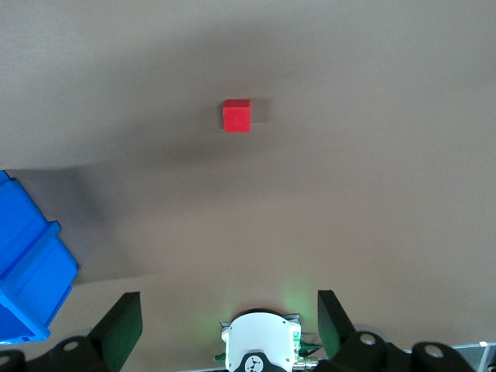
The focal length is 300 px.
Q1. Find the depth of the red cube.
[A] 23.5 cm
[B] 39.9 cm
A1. B

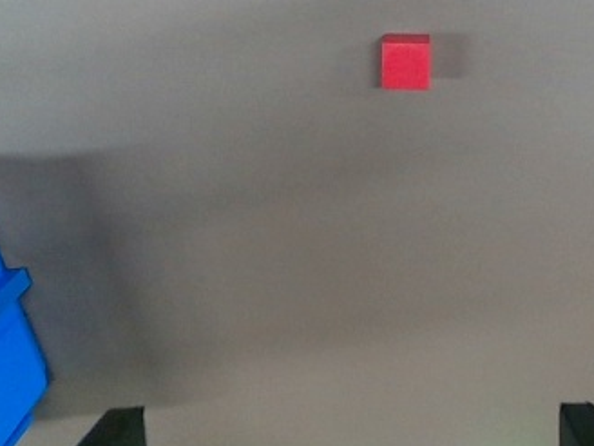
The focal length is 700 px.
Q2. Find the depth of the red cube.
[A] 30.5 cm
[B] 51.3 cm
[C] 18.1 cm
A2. B

